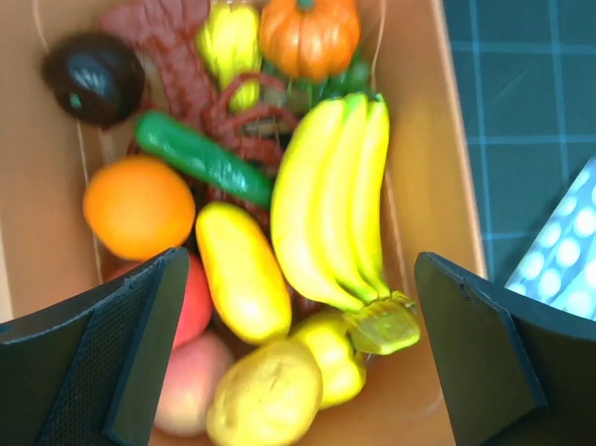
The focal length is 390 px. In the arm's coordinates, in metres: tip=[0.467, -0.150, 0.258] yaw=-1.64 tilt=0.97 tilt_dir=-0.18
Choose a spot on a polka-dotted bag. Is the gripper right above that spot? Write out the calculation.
Polka-dotted bag: pixel (573, 269)
Where the gripper would land: (272, 249)
Offset right in the image: about 0.343 m
Offset up in the image: about -0.027 m
Image right, in the arm's axes = (cos(yaw), sin(yaw)) = (cos(-1.64), sin(-1.64)) = (-0.069, -0.998)
Image up, in the arm's axes = (-sin(yaw), cos(yaw)) = (0.998, -0.069)
Move = offset right * image right + offset up * image up = 0.343 * (-0.069, -0.998) + (-0.027) * (0.998, -0.069) = (-0.051, -0.340) m
Goal = tip + move = (0.467, -0.150) + (-0.051, -0.340) = (0.416, -0.490) m
Distance to move = sqrt((-0.051)^2 + (-0.340)^2) = 0.344 m
Lined up (within 0.02 m)? 0.344 >= 0.02, so no
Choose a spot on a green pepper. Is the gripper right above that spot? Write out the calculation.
Green pepper: pixel (162, 137)
Where the gripper would land: (272, 249)
Offset right in the image: about -0.079 m
Offset up in the image: about 0.080 m
Image right, in the arm's axes = (cos(yaw), sin(yaw)) = (cos(-1.64), sin(-1.64)) = (-0.069, -0.998)
Image up, in the arm's axes = (-sin(yaw), cos(yaw)) = (0.998, -0.069)
Move = offset right * image right + offset up * image up = -0.079 * (-0.069, -0.998) + 0.080 * (0.998, -0.069) = (0.085, 0.073) m
Goal = tip + move = (0.467, -0.150) + (0.085, 0.073) = (0.552, -0.077) m
Distance to move = sqrt(0.085^2 + 0.073^2) = 0.112 m
Lined up (within 0.02 m)? 0.112 >= 0.02, so no
